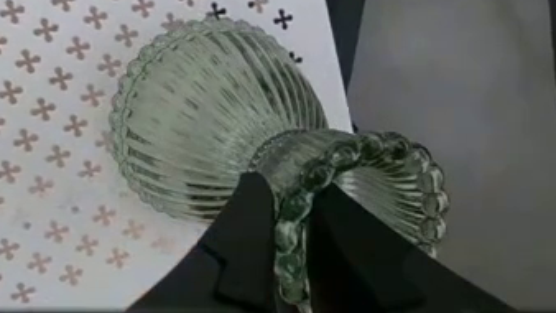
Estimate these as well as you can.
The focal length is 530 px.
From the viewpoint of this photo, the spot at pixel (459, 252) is 159.7cm away.
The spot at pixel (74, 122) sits 16.7cm from the camera.
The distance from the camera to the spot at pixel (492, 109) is 154.1cm.
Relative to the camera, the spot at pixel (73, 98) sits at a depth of 16.6cm.
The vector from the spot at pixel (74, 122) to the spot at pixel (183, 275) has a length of 11.6cm.
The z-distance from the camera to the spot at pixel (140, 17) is 17.0cm.
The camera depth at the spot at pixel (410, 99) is 142.4cm.
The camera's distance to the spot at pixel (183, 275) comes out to 6.7cm.
